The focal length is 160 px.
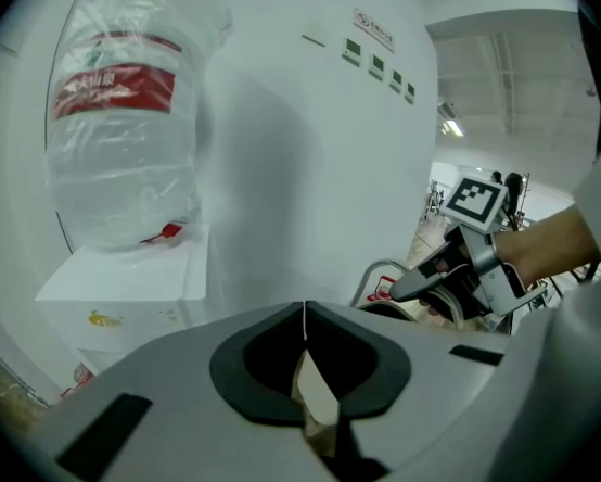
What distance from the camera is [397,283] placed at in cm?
19.6

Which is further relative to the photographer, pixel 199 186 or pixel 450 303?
pixel 199 186

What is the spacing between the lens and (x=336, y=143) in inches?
17.98

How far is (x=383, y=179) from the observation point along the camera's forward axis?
0.614 meters

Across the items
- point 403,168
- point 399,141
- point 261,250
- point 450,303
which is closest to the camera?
point 450,303

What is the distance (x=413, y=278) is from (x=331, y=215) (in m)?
0.409

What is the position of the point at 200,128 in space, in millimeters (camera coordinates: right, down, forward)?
(-234, -253, 293)

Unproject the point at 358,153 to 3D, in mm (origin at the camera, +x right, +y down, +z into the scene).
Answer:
(204, -305, 507)

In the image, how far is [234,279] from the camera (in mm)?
495

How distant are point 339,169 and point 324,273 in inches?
15.98

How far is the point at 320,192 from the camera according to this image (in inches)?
19.89

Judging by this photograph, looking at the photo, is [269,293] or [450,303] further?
[269,293]

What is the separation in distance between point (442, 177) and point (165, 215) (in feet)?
19.415

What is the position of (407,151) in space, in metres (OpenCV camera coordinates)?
(0.506, -0.418, 0.621)

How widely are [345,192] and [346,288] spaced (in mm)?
484

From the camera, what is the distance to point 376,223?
2.308ft

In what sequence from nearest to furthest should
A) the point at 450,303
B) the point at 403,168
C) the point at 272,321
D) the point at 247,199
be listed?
the point at 272,321
the point at 450,303
the point at 247,199
the point at 403,168

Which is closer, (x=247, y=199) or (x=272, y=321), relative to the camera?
(x=272, y=321)

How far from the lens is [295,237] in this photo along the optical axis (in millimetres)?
532

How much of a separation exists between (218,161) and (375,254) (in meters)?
0.792

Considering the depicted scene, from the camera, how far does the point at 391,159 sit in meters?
0.589

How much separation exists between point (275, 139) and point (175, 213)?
0.303 m

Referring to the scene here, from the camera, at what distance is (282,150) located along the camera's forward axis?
399mm
